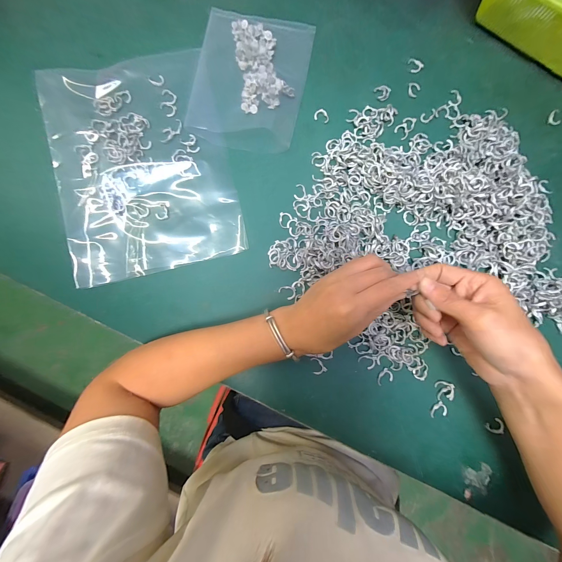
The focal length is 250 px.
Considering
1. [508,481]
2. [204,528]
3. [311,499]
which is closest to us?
[204,528]

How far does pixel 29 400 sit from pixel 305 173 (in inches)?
44.24

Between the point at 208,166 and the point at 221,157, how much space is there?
0.072 feet

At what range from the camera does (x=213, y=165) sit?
334mm

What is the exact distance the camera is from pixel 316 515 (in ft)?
0.64

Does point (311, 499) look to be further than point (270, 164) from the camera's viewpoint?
No

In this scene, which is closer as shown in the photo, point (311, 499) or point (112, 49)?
point (311, 499)

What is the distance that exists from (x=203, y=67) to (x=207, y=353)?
1.222 feet

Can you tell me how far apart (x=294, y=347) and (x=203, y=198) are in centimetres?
23.0

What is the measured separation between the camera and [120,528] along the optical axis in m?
0.15

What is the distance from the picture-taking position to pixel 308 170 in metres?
0.34

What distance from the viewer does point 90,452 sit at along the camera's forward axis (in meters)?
0.19

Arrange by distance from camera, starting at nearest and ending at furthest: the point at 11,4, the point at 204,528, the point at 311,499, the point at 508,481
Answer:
1. the point at 204,528
2. the point at 311,499
3. the point at 508,481
4. the point at 11,4

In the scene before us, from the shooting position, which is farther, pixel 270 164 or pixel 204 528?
pixel 270 164

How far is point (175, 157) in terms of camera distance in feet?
1.09

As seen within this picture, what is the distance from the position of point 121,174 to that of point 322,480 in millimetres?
419

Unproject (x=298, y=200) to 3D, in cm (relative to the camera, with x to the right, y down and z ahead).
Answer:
(2.3, -10.7, 33.1)

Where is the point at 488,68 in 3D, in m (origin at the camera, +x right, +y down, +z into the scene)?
(0.290, -0.297, 0.346)

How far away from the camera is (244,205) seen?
33.0 centimetres

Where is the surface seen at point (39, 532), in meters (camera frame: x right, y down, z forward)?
(-0.139, 0.145, 0.143)

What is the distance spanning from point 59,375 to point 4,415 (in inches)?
8.17

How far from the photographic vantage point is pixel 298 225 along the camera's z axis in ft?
1.07

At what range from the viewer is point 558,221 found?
1.085ft
